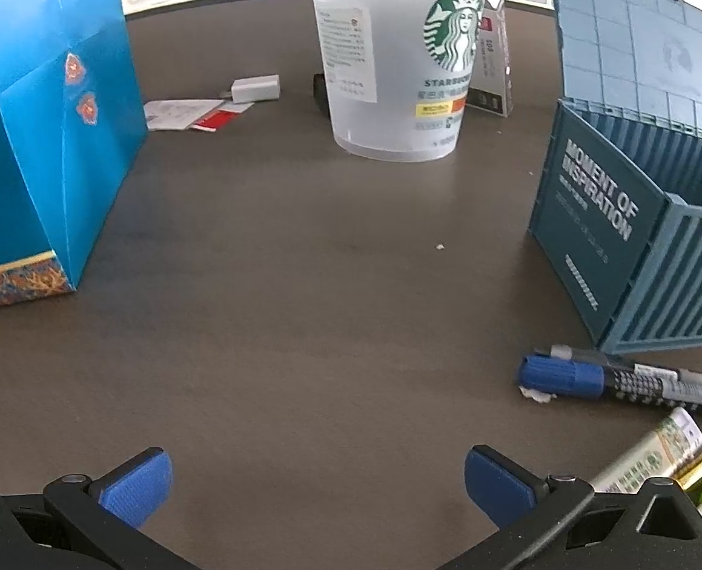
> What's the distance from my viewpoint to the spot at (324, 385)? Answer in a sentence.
The photo places the spot at (324, 385) at a depth of 19.3 centimeters.
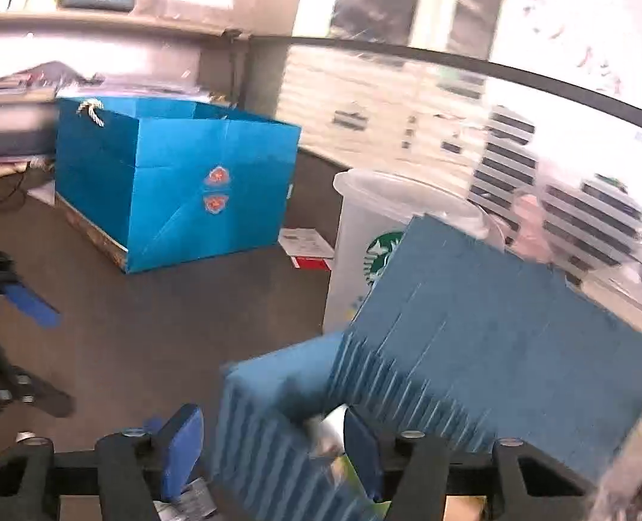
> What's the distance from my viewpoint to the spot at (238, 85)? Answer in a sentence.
The photo places the spot at (238, 85) at a depth of 99.9 centimeters.
